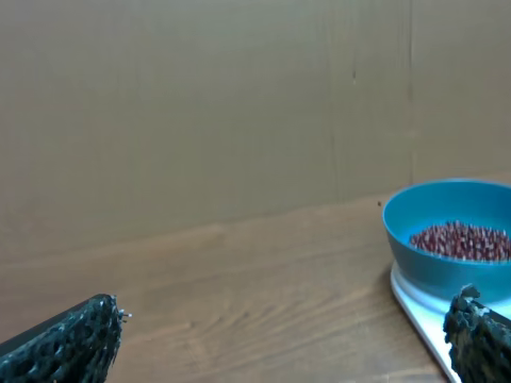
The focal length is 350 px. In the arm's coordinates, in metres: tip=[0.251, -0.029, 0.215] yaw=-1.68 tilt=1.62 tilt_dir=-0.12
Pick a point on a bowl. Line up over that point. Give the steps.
Bowl: pixel (476, 239)
Going straight down, the gripper lands: below the image
Error right in the image ≈ 0.193 m
Error up in the image ≈ 0.261 m
Image right, in the arm's axes = (cos(yaw), sin(yaw)) = (cos(-1.68), sin(-1.68)) = (-0.109, -0.994)
Image up, in the arm's axes = (-sin(yaw), cos(yaw)) = (0.994, -0.109)
Move = error right × image right + error up × image up = 0.193 × (-0.109, -0.994) + 0.261 × (0.994, -0.109) = (0.238, -0.220) m
Target = tip + move = (0.251, -0.029) + (0.238, -0.220) = (0.489, -0.249) m
Length of the move = √(0.238² + (-0.220)²) = 0.324 m
Already lined up (within 0.02 m)? 0.324 ≥ 0.02, so no
